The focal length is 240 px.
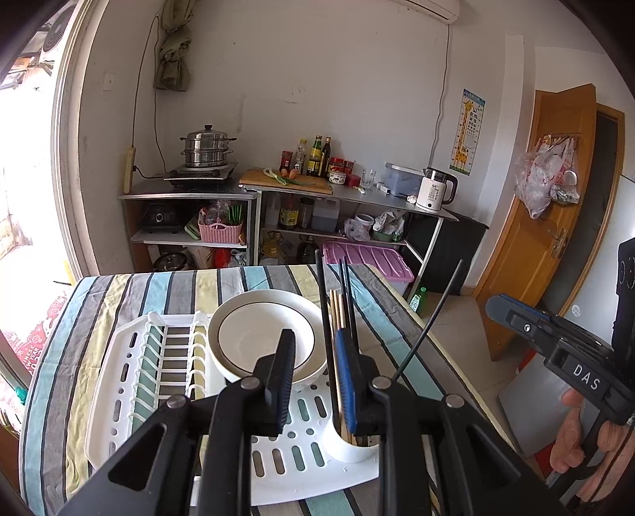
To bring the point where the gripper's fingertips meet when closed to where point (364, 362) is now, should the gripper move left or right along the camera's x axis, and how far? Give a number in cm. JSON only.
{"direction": "right", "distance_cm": 2.1}

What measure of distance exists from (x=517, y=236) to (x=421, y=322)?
163.8cm

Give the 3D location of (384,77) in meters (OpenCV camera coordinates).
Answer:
(0.444, -1.234, 1.123)

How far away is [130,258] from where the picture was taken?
109.1cm

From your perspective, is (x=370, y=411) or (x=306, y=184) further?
(x=306, y=184)

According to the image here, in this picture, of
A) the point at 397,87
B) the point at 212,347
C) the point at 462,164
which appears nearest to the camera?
the point at 212,347

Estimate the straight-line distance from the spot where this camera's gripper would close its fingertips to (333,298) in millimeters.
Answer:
100

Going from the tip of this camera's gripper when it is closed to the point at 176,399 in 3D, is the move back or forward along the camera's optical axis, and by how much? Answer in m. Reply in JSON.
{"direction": "back", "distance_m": 0.065}

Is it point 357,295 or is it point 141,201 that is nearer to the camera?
point 357,295

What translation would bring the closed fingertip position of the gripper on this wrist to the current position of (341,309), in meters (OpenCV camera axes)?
(0.026, -0.001, 0.095)

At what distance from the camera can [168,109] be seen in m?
1.051

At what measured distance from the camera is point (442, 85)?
1135 millimetres

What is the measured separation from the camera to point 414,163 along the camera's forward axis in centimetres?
145.4

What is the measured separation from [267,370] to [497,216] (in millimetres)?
2096

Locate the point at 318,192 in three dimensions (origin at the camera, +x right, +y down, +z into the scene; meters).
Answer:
(0.023, -0.366, 1.068)

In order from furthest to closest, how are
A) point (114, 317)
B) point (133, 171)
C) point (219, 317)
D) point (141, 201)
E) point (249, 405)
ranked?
point (141, 201) → point (133, 171) → point (114, 317) → point (219, 317) → point (249, 405)

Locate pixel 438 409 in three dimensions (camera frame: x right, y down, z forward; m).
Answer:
(0.042, 0.046, 0.065)

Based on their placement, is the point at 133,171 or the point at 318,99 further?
the point at 318,99

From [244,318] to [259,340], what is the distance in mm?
35

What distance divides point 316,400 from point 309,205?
4.208 ft

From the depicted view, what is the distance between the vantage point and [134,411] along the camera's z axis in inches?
7.87

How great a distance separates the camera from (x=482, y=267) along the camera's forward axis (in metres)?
1.755

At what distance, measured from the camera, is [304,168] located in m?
1.394

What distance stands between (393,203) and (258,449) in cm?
122.4

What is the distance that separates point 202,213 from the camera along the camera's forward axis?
1.114m

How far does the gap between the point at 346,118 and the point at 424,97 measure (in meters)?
0.592

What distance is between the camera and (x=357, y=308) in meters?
0.465
